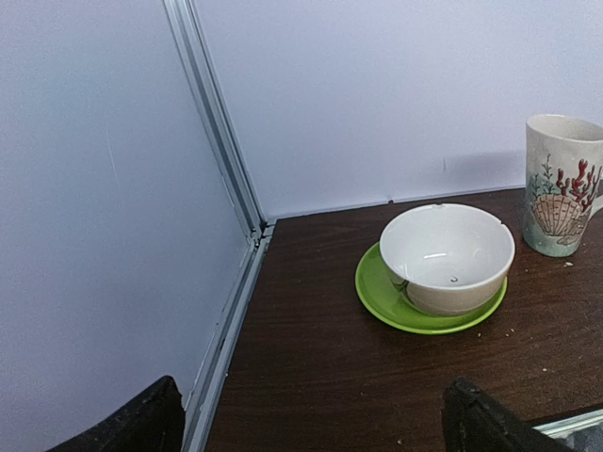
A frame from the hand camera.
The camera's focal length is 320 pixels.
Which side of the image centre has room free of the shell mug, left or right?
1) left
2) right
1)
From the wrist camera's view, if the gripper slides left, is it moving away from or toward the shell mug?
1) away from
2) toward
1)
